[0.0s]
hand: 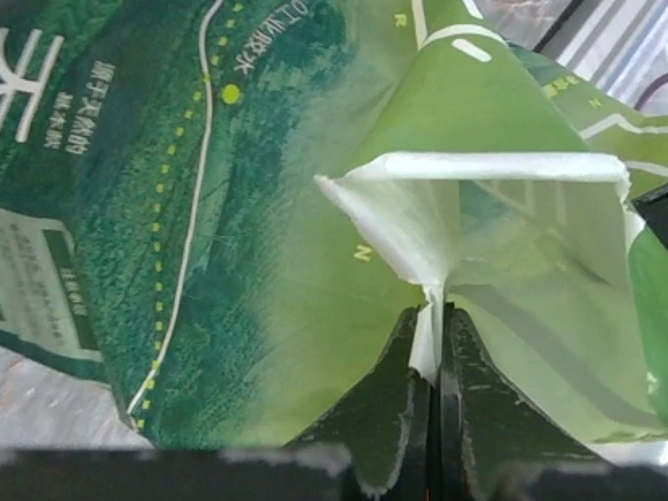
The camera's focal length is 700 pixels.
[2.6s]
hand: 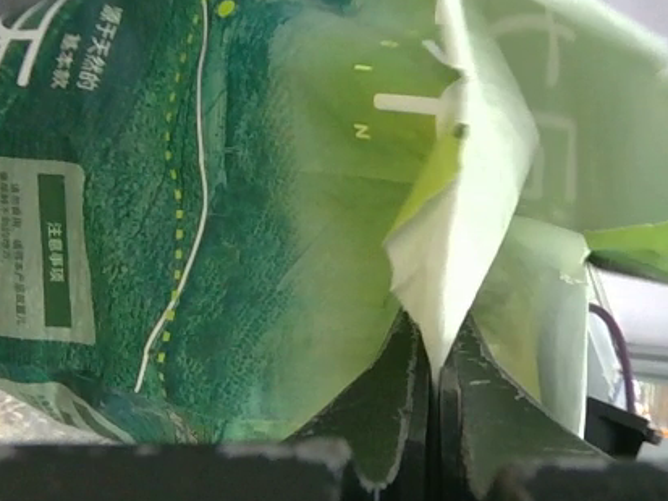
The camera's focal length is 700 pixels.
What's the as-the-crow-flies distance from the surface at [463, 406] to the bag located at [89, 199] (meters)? The Euclidean distance from the surface at [463, 406] to the bag located at [89, 199] measures 0.108 meters.
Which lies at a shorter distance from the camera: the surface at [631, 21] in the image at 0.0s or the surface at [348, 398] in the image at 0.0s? In the comparison between the surface at [631, 21] in the image at 0.0s and the surface at [348, 398] in the image at 0.0s, the closer to the camera is the surface at [348, 398] in the image at 0.0s.
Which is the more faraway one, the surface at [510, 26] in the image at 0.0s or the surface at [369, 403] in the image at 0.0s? Checking the surface at [510, 26] in the image at 0.0s against the surface at [369, 403] in the image at 0.0s, the farther from the camera turns out to be the surface at [510, 26] in the image at 0.0s.
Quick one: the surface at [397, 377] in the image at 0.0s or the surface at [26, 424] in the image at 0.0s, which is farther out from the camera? Between the surface at [397, 377] in the image at 0.0s and the surface at [26, 424] in the image at 0.0s, the one that lies farther from the camera is the surface at [26, 424] in the image at 0.0s.
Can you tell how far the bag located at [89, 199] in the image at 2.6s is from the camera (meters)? The range from the camera to the bag located at [89, 199] in the image at 2.6s is 0.165 meters.
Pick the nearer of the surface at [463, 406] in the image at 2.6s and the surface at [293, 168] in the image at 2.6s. Looking at the surface at [463, 406] in the image at 2.6s and the surface at [293, 168] in the image at 2.6s, the camera sits closer to the surface at [463, 406] in the image at 2.6s.
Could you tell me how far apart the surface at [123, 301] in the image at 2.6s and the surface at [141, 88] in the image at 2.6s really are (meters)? The surface at [123, 301] in the image at 2.6s and the surface at [141, 88] in the image at 2.6s sit about 0.048 meters from each other.
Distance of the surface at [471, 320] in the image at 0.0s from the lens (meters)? The distance from the camera to the surface at [471, 320] in the image at 0.0s is 0.131 meters.
